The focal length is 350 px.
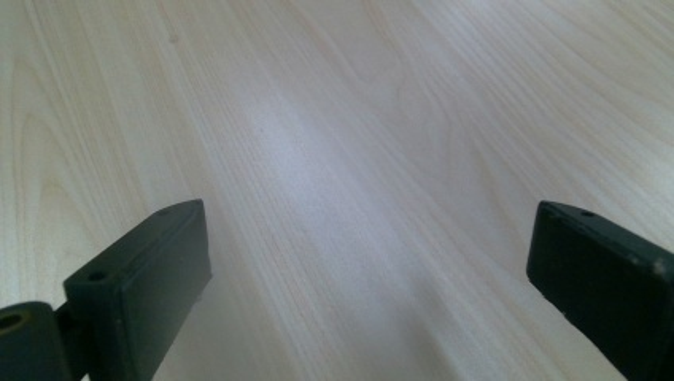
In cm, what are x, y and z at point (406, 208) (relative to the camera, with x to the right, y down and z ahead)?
(3.2, 0.9, 15.9)

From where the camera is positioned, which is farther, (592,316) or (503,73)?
(503,73)

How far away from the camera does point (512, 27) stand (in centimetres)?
20.9

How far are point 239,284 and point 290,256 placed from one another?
0.93 inches

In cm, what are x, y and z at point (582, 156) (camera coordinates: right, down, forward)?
(12.5, -1.7, 17.4)

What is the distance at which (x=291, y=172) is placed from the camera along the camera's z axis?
0.164 metres

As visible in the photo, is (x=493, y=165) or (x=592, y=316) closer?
(x=592, y=316)

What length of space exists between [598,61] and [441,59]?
93mm

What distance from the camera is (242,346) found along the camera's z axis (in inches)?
5.25

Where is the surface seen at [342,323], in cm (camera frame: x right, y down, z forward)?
(0.2, 5.3, 13.8)

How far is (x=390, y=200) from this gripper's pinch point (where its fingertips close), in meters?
0.051

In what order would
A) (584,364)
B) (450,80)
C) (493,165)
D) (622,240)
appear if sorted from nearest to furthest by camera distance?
(622,240) < (584,364) < (493,165) < (450,80)

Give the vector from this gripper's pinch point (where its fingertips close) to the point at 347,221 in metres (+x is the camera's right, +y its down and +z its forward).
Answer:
(-0.004, 0.008, 0.043)

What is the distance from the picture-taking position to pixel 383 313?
0.140m

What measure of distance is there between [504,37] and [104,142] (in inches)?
8.96

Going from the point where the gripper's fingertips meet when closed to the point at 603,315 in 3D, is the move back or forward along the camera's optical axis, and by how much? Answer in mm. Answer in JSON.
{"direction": "back", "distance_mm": 39}

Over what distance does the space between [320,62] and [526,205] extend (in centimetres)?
12.9

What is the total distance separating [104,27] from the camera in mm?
197

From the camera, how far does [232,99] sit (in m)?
0.180

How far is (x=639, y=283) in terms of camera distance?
65 millimetres

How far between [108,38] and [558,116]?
252 mm

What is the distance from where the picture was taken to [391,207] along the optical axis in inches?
6.25

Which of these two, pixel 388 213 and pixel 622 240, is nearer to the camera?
pixel 622 240

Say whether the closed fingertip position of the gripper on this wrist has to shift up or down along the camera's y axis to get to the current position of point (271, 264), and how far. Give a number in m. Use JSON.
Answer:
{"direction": "down", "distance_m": 0.025}

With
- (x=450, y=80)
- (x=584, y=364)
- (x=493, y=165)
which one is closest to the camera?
(x=584, y=364)

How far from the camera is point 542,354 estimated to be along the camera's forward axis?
136 millimetres

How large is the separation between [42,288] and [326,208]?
0.121 meters
